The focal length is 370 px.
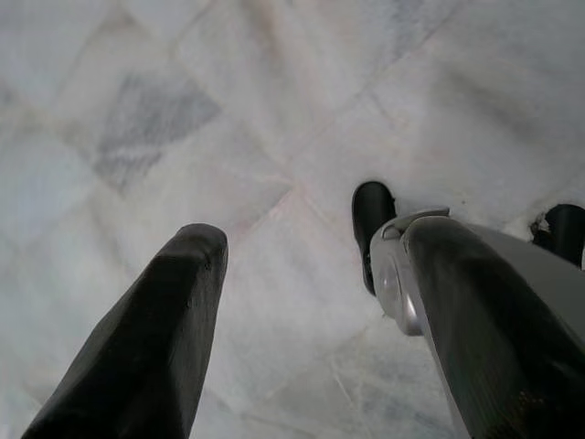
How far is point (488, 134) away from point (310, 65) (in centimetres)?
29.9

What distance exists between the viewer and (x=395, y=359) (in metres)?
0.639

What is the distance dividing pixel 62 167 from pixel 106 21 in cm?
26.2

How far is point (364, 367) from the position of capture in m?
0.648

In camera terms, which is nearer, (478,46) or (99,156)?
(478,46)

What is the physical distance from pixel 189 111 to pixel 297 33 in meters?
0.216

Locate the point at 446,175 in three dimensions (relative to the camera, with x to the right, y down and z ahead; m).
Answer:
(0.238, -0.071, 0.592)

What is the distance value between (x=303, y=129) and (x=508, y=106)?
12.53 inches

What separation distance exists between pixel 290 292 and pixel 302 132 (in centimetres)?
27.2

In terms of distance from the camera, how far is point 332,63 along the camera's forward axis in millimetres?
585

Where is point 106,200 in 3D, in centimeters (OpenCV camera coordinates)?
(-34.1, -3.4, 66.0)

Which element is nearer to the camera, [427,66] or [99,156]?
[427,66]

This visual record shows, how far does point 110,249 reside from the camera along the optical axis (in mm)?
672

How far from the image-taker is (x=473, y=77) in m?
0.567

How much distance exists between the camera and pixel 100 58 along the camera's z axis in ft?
2.044

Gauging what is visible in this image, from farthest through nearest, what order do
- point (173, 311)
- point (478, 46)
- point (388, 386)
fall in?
point (388, 386)
point (478, 46)
point (173, 311)

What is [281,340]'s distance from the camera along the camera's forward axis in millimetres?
658

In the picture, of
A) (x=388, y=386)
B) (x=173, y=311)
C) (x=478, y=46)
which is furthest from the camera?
(x=388, y=386)

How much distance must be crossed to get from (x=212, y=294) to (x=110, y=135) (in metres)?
0.655

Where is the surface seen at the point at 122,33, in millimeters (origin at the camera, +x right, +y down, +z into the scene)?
(-292, -310, 613)

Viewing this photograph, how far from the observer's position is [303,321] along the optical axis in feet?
2.128

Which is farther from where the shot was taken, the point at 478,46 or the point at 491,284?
the point at 478,46

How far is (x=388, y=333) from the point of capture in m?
0.635
